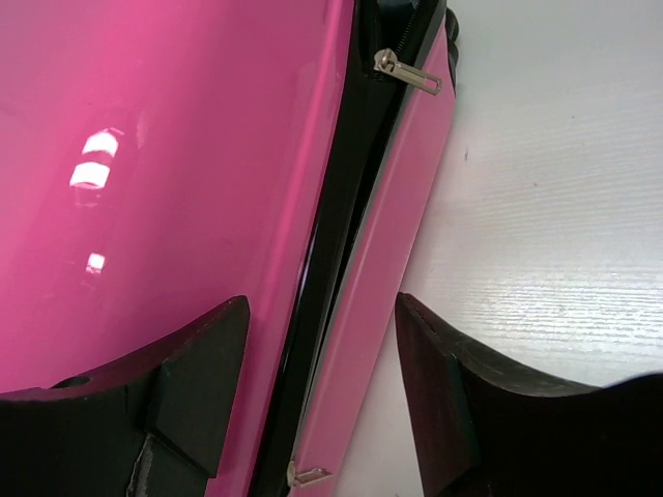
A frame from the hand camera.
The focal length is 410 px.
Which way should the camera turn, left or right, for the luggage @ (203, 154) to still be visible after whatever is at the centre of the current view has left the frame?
left

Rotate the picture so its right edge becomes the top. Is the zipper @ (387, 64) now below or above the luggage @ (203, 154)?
above

